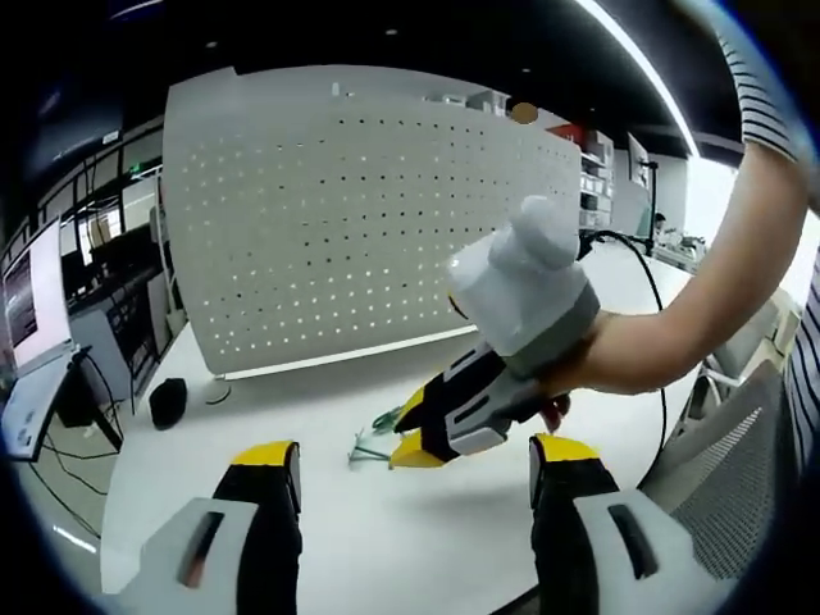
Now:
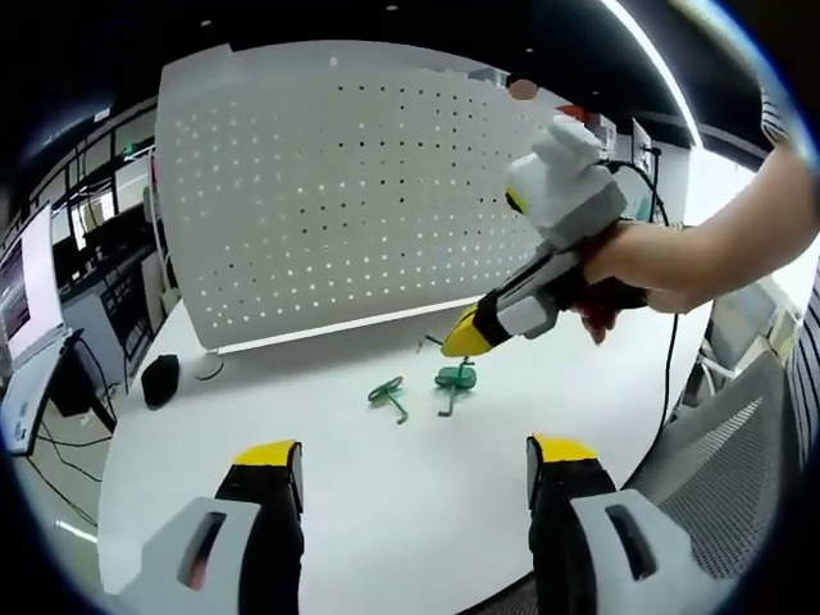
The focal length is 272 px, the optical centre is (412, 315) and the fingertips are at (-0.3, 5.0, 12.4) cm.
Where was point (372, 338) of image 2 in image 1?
[375, 368]
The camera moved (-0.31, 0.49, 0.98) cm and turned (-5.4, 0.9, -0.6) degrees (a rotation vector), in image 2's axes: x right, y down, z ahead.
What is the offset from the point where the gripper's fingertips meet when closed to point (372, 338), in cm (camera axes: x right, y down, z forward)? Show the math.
Same point in image 1: (375, 368)
Lens distortion: small
With the camera's turn undone = (375, 368) rotated by (5.4, -0.9, 0.6) degrees = (371, 341)
Parallax in y = 341 − 338 = 3 px, too small to triangulate
Depth by eye ≈ 37.8 cm
Right of the camera = (x − centre x) × depth ÷ focal length = (372 − 412) × 37.8 ÷ 272 = -5.6 cm
Down from the camera = (y − centre y) × depth ÷ focal length = (338 − 315) × 37.8 ÷ 272 = 3.2 cm
Offset = (right, down, depth) − fingertips = (-5.6, 3.2, 37.8) − (-0.3, 5.0, 12.4) = (-5.3, -1.8, 25.4) cm
Between the fingers? no
